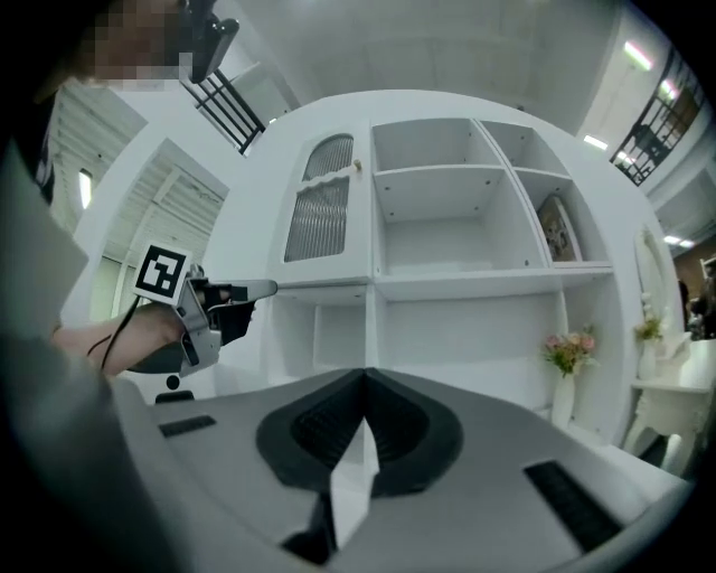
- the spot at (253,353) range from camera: 69 centimeters.
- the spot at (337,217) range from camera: 40 centimeters.
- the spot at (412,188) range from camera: 47 centimeters.
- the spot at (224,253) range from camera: 96 centimeters.
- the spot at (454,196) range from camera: 48 centimeters.
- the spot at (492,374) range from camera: 43 centimeters.
